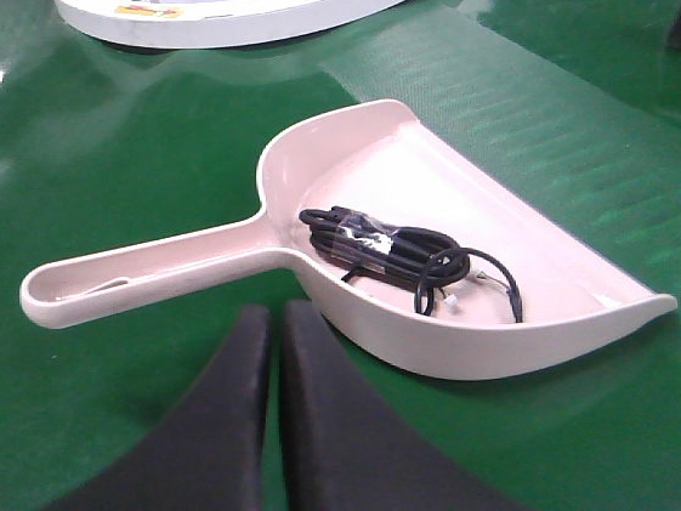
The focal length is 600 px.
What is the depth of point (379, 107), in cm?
43.9
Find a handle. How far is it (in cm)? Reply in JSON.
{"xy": [64, 293], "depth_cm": 27.4}
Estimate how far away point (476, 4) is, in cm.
60.0
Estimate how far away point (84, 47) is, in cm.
67.3
